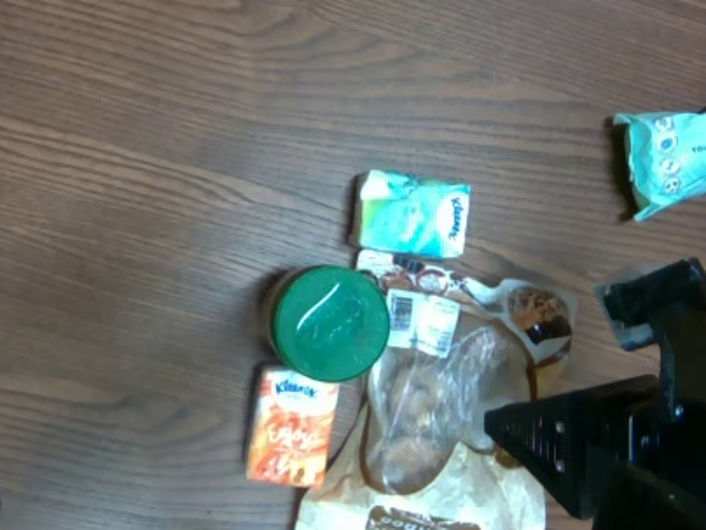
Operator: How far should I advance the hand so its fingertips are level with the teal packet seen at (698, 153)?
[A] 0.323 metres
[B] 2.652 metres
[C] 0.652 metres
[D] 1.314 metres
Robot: A
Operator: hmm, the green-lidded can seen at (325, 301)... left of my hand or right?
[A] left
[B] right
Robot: B
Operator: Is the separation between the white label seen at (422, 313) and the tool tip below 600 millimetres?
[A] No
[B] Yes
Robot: B
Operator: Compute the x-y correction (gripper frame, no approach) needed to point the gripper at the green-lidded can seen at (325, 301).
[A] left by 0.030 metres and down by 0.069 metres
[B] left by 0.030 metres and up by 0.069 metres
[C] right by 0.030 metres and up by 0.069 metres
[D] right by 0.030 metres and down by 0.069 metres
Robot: D
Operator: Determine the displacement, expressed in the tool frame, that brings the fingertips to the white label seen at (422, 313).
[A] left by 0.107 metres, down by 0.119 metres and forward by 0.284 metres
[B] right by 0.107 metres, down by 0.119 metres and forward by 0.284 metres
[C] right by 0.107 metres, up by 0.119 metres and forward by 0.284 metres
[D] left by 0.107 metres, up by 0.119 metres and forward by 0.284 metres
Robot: B
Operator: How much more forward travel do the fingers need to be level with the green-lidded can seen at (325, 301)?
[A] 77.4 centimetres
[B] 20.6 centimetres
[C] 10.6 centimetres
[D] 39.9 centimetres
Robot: B
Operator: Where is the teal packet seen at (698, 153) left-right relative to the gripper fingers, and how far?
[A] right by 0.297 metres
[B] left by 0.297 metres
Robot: A
